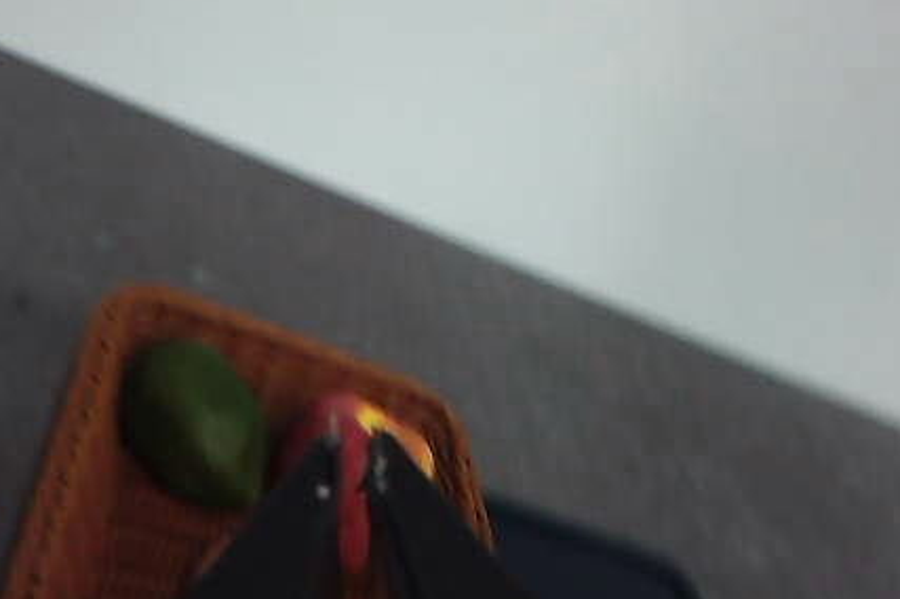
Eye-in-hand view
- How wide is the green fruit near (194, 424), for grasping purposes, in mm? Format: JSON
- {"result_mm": 63}
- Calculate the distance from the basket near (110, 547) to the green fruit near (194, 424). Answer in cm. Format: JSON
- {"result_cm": 5.9}
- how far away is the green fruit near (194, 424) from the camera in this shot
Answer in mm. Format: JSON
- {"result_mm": 409}
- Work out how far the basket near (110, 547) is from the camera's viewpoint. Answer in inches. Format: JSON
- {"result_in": 15.6}
